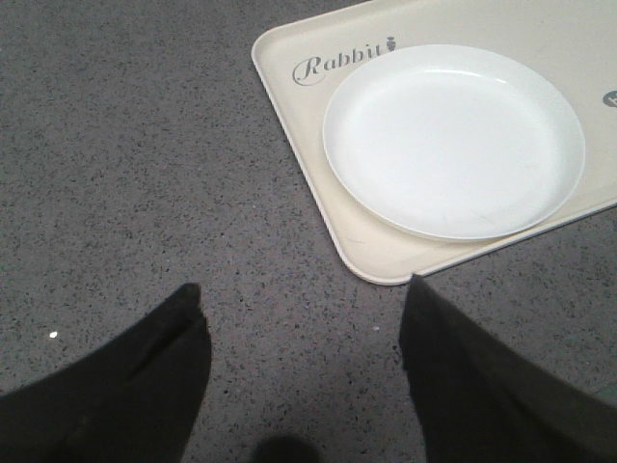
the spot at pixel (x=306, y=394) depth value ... 27.1 centimeters
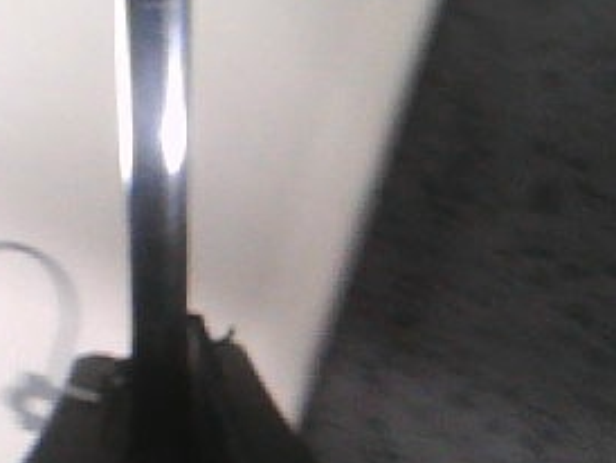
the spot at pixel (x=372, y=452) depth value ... 20.8 centimeters
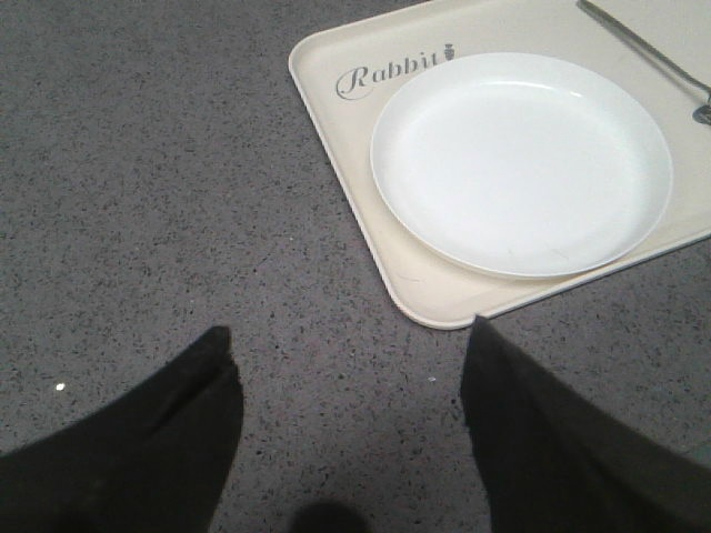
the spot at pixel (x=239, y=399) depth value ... 11.0 centimeters
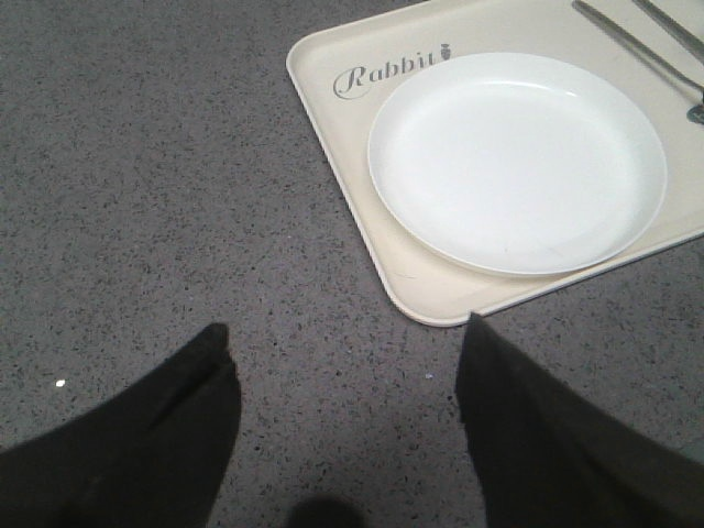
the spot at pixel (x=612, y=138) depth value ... 36.6 centimeters
